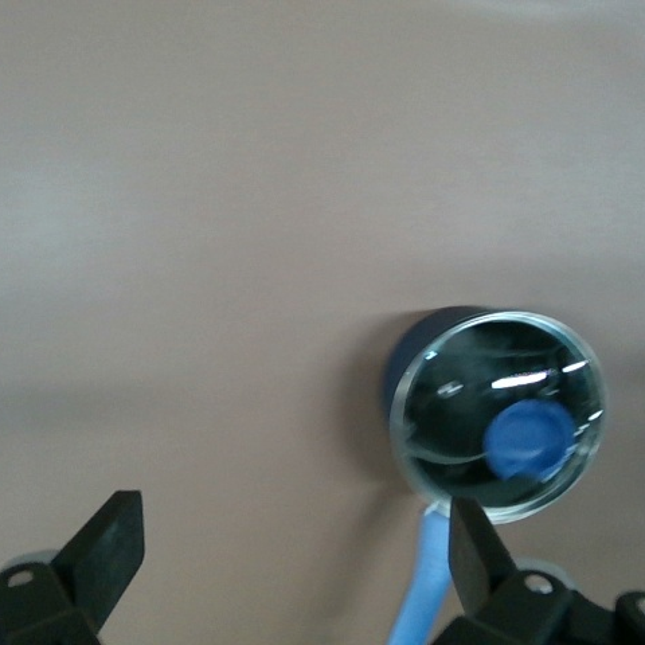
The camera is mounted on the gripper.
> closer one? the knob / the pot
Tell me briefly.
The nearer to the camera, of the knob and the pot, is the knob.
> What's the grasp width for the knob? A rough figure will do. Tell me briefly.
The real width of the knob is roughly 6 centimeters.
